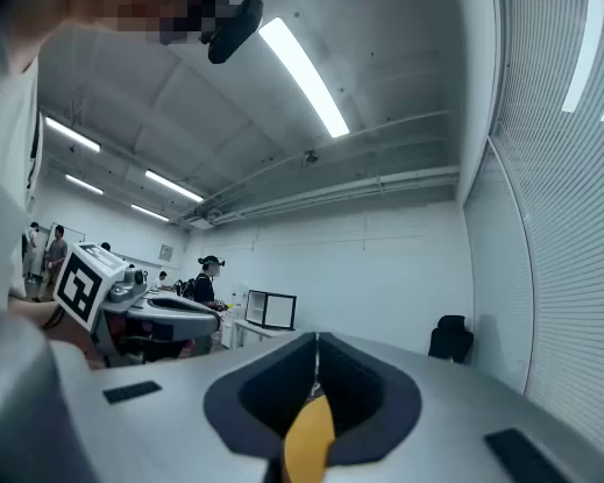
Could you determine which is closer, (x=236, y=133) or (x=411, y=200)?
(x=411, y=200)

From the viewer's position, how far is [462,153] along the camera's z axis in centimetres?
135.5

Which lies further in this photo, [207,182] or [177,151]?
[207,182]

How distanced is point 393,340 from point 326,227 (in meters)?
2.018

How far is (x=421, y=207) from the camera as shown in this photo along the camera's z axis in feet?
7.165

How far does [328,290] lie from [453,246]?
185.8 cm

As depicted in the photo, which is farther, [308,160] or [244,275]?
[244,275]

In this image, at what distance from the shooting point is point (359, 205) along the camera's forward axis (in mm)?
2786

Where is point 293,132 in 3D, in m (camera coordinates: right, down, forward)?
(-0.158, -1.854, 2.718)

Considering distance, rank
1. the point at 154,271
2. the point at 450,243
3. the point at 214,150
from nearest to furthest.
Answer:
the point at 450,243, the point at 214,150, the point at 154,271

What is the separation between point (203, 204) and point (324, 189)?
151.02 inches

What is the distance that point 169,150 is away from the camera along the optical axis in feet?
10.730

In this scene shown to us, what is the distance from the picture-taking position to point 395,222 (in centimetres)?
235.8

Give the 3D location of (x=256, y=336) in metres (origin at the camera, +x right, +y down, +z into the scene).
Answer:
(-0.894, 1.828, 3.096)

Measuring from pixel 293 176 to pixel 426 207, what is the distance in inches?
100.37

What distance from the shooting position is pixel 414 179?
1.933 m

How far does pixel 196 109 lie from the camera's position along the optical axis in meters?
2.409

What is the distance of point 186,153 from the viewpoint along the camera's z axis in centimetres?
334.7

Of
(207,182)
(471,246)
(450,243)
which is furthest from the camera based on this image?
(207,182)

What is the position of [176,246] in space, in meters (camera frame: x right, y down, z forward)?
(-4.793, 0.155, 5.990)

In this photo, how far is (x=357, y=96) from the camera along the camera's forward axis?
6.150 ft

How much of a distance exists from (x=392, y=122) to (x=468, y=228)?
1460 millimetres

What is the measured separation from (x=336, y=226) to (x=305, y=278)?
1.029m
